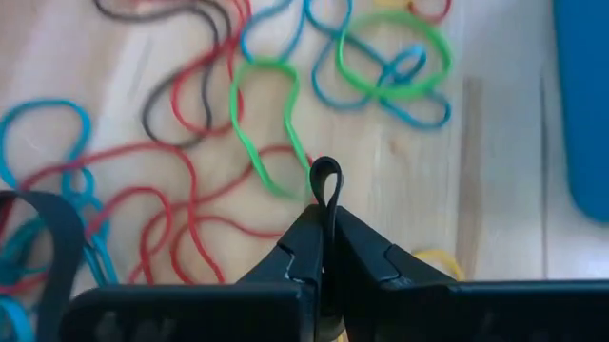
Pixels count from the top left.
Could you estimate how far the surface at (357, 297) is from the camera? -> Approximately 0.074 m.
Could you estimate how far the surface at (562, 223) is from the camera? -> Approximately 0.152 m.
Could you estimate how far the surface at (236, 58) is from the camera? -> Approximately 0.157 m.
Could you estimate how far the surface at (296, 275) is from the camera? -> Approximately 0.061 m.
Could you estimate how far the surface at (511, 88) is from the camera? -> Approximately 0.166 m.
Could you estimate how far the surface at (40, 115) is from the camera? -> Approximately 0.144 m.
